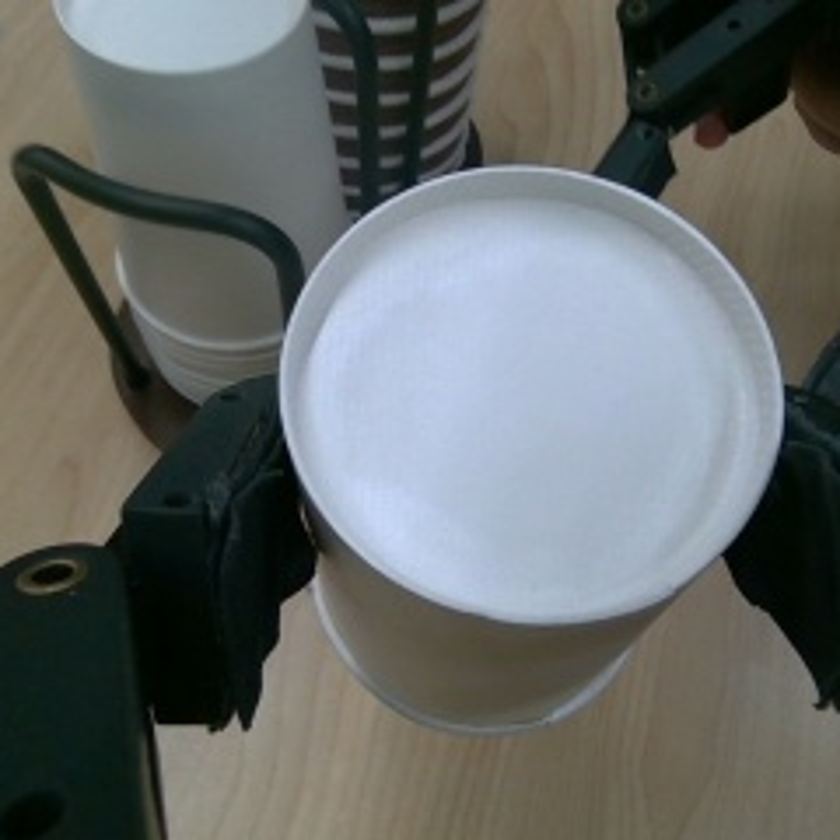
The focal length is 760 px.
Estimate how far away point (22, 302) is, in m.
0.293
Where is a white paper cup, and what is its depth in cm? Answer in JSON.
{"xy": [533, 393], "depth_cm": 8.5}
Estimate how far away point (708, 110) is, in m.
0.181
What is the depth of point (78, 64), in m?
0.164
